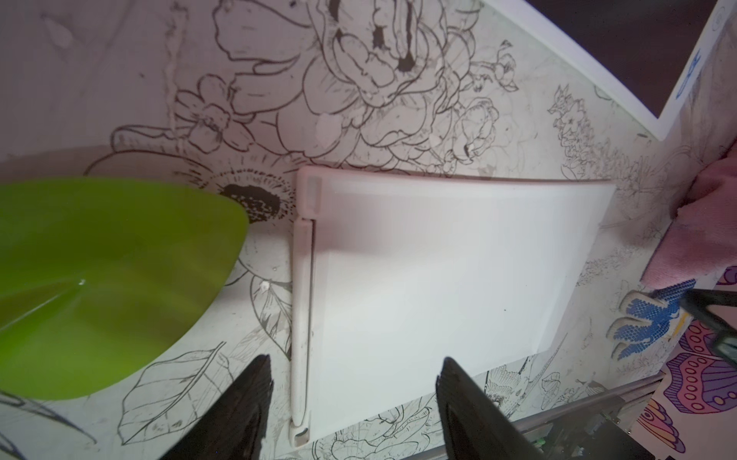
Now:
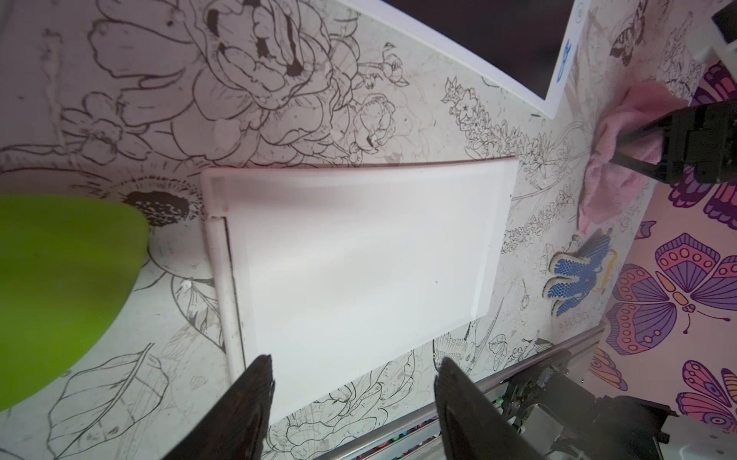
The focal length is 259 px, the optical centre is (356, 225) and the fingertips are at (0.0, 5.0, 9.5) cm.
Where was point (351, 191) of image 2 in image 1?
[441, 203]
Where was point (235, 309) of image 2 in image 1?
[308, 317]
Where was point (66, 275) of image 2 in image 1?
[163, 266]
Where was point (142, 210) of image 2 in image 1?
[239, 204]
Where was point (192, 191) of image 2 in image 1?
[285, 189]
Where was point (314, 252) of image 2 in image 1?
[393, 265]
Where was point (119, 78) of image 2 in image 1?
[235, 61]
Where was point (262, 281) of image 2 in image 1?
[337, 290]
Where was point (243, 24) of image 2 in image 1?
[364, 9]
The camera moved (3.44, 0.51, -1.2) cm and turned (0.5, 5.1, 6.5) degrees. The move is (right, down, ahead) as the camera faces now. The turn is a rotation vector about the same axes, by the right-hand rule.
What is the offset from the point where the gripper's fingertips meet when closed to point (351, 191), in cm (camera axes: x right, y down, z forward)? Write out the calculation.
Match in image 1: (441, 203)
Lens distortion: small
Without the rotation = (441, 203) rotated by (-0.5, -5.1, -6.5) degrees = (413, 198)
Disparity in x = 413 − 351 = 62 px
Pixels from centre = 413 − 356 = 57 px
Depth = (focal length × move right − pixels from centre × move ahead) ÷ disparity = (259 × 3.44 − 57 × (-1.2)) ÷ 62 = (890.96 − (-68.4)) ÷ 62 = 959.36 ÷ 62 = 15.5 cm
Right of the camera = (x − centre x) × depth ÷ focal length = (351 − 356) × 15.5 ÷ 259 = -0.3 cm
Down from the camera = (y − centre y) × depth ÷ focal length = (191 − 225) × 15.5 ÷ 259 = -2.0 cm
From the fingertips = (right, down, depth) − fingertips = (-0.3, -2.0, 15.5) − (0.0, 5.0, 9.5) = (-0.3, -7.0, 6.0) cm
If I closed now, would that point be between the fingertips? no
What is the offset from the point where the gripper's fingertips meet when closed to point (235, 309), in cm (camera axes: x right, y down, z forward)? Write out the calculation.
Match in image 1: (308, 317)
Lens distortion: small
Without the rotation = (308, 317) rotated by (-0.5, -5.1, -6.5) degrees = (295, 328)
Disparity in x = 295 − 235 = 60 px
Pixels from centre = 295 − 356 = -61 px
Depth = (focal length × move right − pixels from centre × move ahead) ÷ disparity = (259 × 3.44 − (-61) × (-1.2)) ÷ 60 = (890.96 − 73.2) ÷ 60 = 817.76 ÷ 60 = 13.6 cm
Right of the camera ≈ -6.3 cm
Down from the camera ≈ 4.2 cm
From the fingertips = (right, down, depth) − fingertips = (-6.3, 4.2, 13.6) − (0.0, 5.0, 9.5) = (-6.3, -0.8, 4.1) cm
If I closed now, would that point be between the fingertips? no
